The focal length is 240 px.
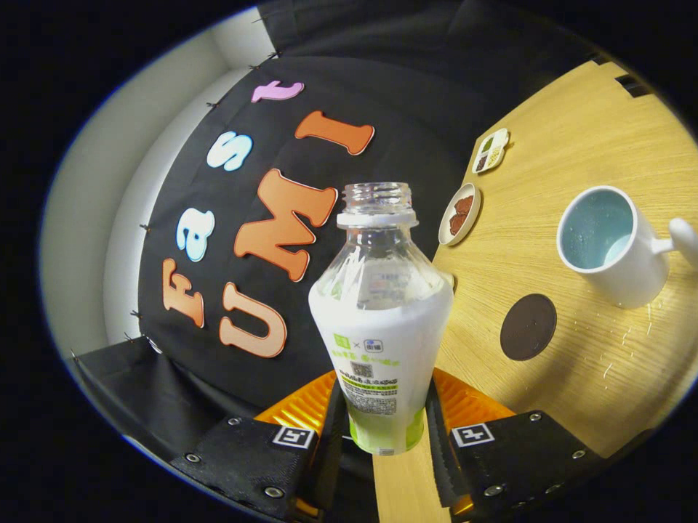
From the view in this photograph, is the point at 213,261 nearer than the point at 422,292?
No

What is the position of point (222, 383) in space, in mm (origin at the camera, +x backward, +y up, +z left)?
(-829, -607, 604)

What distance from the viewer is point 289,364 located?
0.798m

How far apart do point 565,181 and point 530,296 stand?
0.233 metres

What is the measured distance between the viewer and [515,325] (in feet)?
0.834

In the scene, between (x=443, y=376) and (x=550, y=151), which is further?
(x=550, y=151)

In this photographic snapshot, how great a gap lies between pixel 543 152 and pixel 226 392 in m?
1.431

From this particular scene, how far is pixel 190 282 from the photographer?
2.721 feet

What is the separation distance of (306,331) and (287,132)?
0.865 metres

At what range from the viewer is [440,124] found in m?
0.747

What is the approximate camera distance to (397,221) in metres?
0.083

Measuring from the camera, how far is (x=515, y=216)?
371 mm

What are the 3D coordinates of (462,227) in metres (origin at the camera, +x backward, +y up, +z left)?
(-0.534, 0.099, -0.275)

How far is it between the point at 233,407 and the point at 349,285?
109.3cm

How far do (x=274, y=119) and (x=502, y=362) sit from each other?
3.757 ft

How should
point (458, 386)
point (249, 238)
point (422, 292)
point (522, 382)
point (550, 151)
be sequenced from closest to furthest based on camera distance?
point (422, 292)
point (458, 386)
point (522, 382)
point (550, 151)
point (249, 238)

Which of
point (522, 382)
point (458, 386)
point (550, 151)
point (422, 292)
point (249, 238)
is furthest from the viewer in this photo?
point (249, 238)

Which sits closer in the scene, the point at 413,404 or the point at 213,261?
the point at 413,404

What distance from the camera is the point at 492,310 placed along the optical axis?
324 mm

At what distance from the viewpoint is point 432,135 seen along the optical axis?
751 mm

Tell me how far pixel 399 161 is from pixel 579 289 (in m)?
0.743

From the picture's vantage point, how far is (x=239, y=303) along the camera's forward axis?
2.646 feet

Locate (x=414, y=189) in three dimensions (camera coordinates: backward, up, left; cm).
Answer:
(-75.9, 28.6, -21.4)
